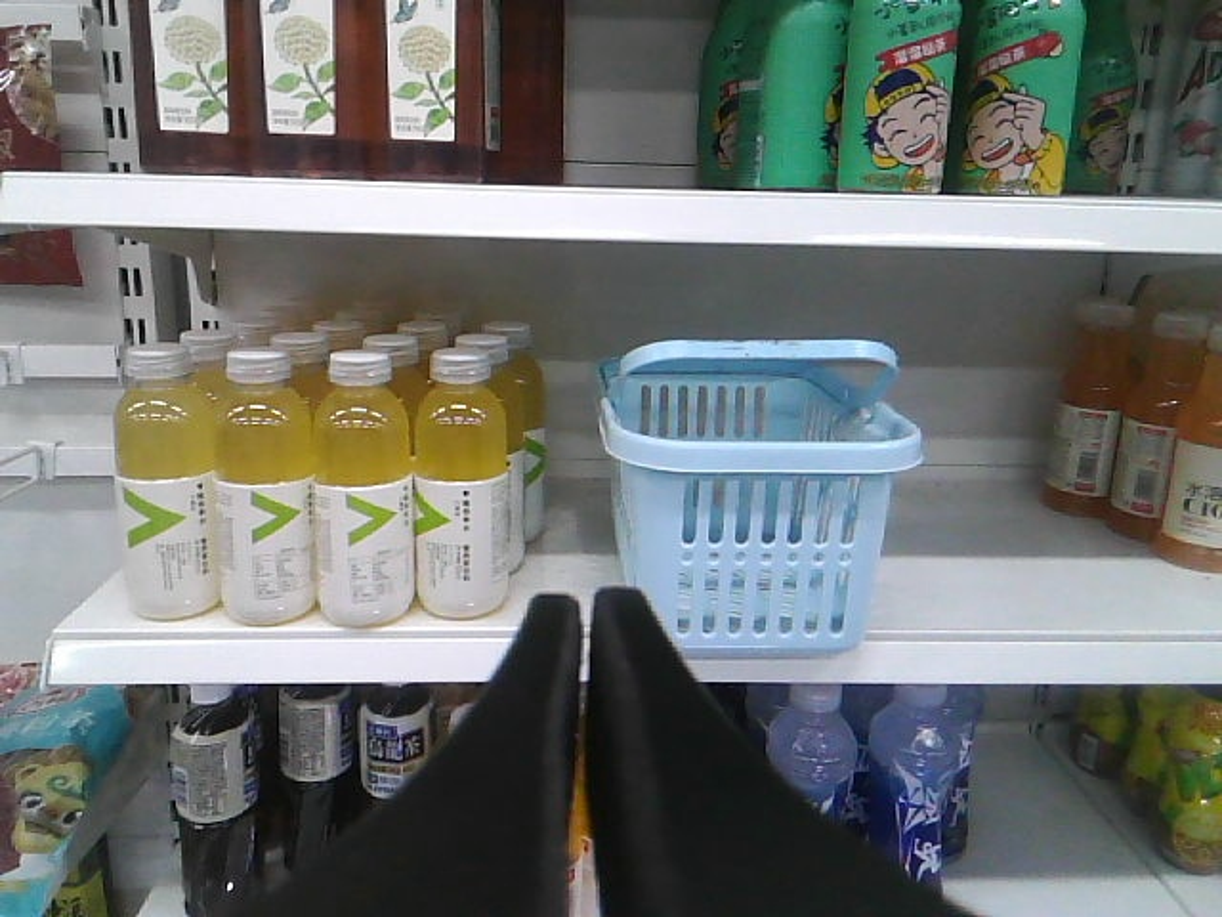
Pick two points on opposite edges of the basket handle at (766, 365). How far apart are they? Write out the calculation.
Physical size ~ 17.4 cm
Edge pixels: (630, 353), (894, 377)
Apparent size = sqrt((894 - 630)**2 + (377 - 353)**2) = 265 px
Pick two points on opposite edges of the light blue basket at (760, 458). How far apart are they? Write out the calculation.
Physical size ~ 20.2 cm
Edge pixels: (760, 341), (760, 654)
Apparent size = 654 - 341 = 313 px
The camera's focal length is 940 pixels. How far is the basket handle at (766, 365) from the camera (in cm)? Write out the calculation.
Distance = focal length * physical size / apparent size = 940 * 17.4 / 265 = 61.7 cm
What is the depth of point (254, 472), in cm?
61.0
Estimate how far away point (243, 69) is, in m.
0.58
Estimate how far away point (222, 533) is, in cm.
62.4
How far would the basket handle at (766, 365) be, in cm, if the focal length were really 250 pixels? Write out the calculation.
Distance = focal length * physical size / apparent size = 250 * 17.4 / 265 = 16.4 cm
